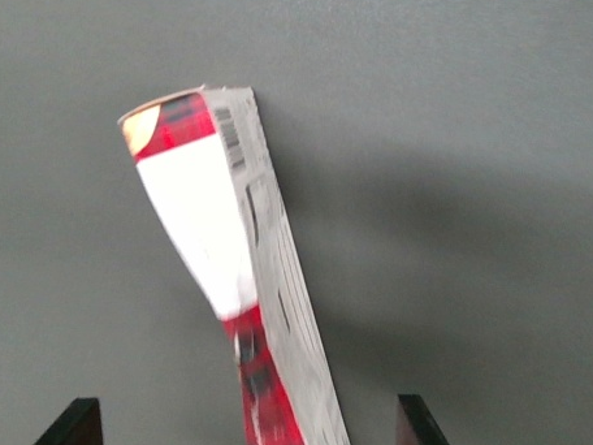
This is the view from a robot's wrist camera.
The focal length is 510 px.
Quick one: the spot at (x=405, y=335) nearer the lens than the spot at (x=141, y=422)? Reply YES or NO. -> YES
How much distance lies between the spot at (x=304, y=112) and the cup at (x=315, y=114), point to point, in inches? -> This photo doesn't show any cup.
